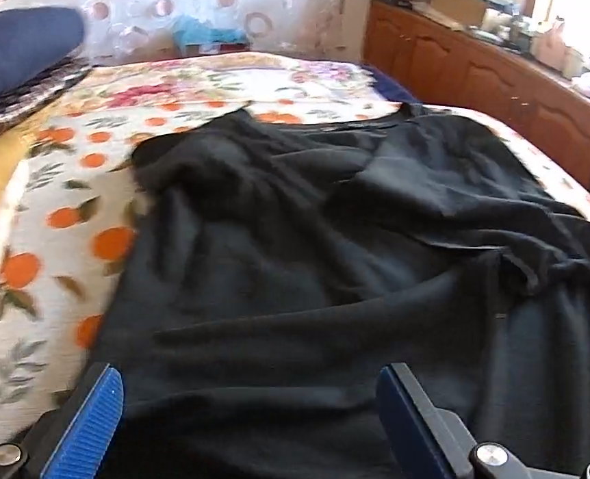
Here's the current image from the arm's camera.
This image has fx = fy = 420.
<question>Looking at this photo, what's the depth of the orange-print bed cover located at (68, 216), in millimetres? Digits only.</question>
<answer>230</answer>
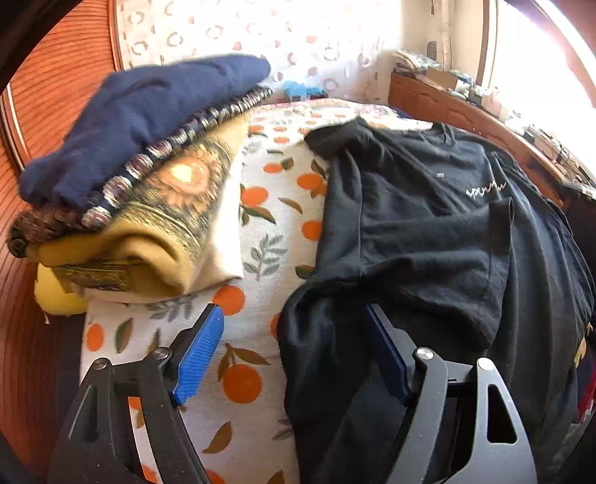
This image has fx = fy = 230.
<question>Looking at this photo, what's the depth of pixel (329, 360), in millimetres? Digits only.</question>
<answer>100</answer>
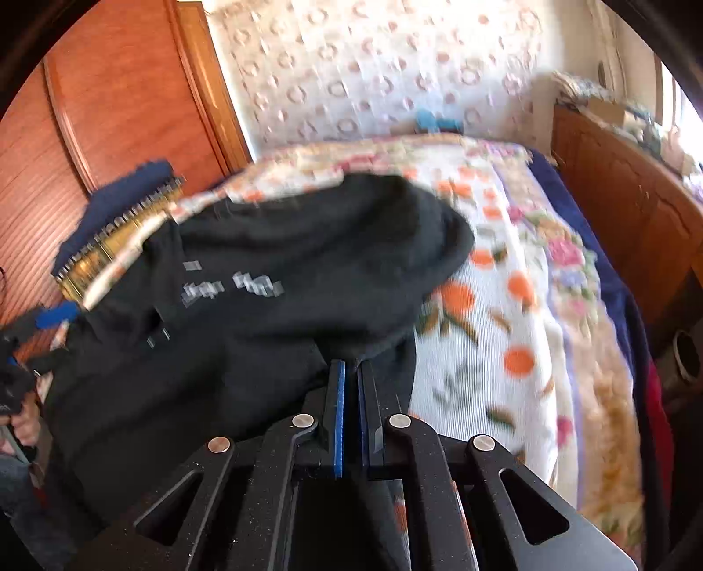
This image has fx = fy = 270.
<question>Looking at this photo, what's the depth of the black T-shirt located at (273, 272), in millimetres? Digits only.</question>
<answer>169</answer>
